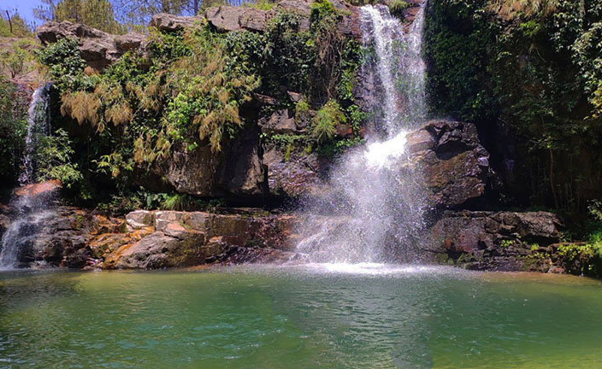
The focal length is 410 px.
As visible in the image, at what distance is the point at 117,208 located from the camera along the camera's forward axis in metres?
12.9

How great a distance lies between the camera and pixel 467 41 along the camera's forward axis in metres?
13.8

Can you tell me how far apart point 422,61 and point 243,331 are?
1287 centimetres

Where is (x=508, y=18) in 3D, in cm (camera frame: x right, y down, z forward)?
(623, -500, 1252)

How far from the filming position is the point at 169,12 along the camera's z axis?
81.7ft

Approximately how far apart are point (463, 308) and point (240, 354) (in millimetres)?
3507

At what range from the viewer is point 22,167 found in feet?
42.2

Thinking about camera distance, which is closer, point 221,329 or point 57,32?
point 221,329

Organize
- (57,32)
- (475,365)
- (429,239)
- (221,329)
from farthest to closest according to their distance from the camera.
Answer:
(57,32)
(429,239)
(221,329)
(475,365)

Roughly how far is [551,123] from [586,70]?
1.52 metres

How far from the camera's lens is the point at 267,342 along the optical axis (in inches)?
175

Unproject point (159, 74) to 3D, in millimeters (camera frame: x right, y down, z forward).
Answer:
(-4893, -3794, 14108)

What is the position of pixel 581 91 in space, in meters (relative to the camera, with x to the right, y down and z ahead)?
(7.31, -2.42, 10.90)

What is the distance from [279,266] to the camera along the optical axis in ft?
34.0

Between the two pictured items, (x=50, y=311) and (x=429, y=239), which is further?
(x=429, y=239)

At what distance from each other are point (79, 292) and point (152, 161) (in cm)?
669

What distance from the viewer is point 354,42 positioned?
49.8ft

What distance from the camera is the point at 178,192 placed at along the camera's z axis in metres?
13.2

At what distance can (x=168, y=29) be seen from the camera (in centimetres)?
1520

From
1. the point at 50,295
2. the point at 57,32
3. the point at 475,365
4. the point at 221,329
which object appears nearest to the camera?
the point at 475,365

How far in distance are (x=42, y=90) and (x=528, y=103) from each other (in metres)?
15.5

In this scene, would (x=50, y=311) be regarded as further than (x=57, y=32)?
No

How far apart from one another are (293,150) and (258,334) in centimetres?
901
